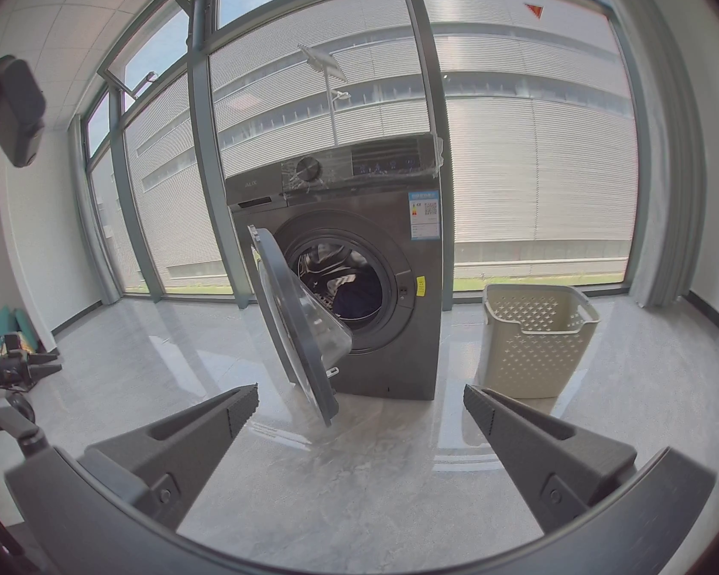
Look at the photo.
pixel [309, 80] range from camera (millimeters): 949
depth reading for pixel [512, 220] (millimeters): 1068
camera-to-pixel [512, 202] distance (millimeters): 1021
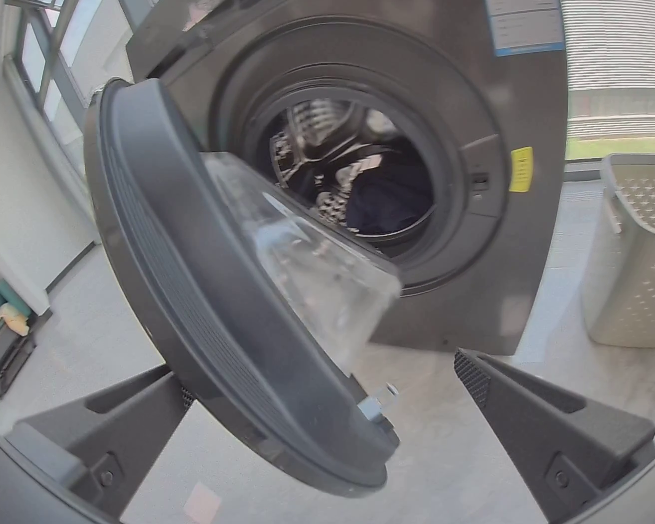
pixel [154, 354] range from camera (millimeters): 974
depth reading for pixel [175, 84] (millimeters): 297
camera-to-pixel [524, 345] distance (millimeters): 518
